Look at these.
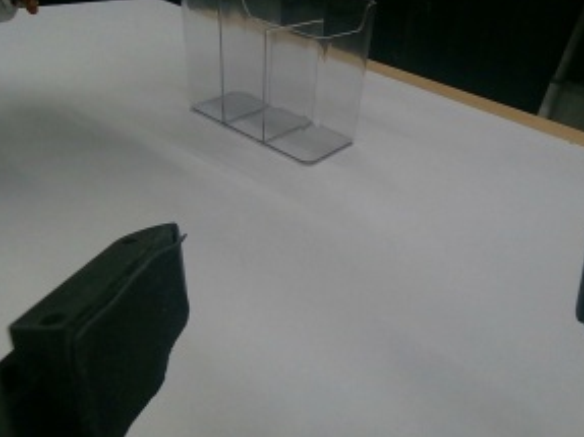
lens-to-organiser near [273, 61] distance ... 11.2 inches
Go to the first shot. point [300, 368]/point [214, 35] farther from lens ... Point [214, 35]
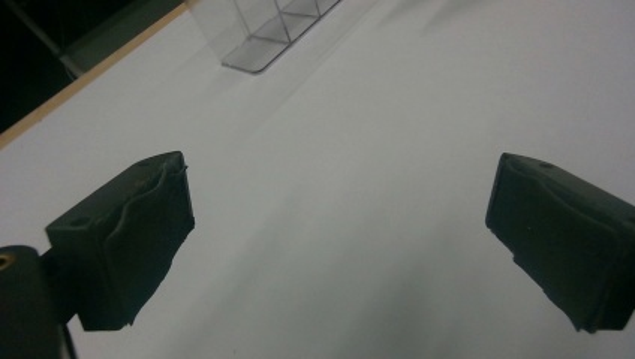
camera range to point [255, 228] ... 6.9 inches
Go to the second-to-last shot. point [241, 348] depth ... 7.3 inches
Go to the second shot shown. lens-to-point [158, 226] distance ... 3.0 inches
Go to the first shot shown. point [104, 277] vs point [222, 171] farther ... Point [222, 171]
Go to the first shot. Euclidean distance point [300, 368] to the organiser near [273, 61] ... 7.6 inches
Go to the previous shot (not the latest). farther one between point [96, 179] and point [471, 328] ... Point [96, 179]
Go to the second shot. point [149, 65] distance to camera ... 13.7 inches
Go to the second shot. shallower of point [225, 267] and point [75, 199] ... Point [225, 267]
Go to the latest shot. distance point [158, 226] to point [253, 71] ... 8.7 inches
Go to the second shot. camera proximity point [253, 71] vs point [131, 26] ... Point [253, 71]
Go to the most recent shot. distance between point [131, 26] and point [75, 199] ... 66.0 inches
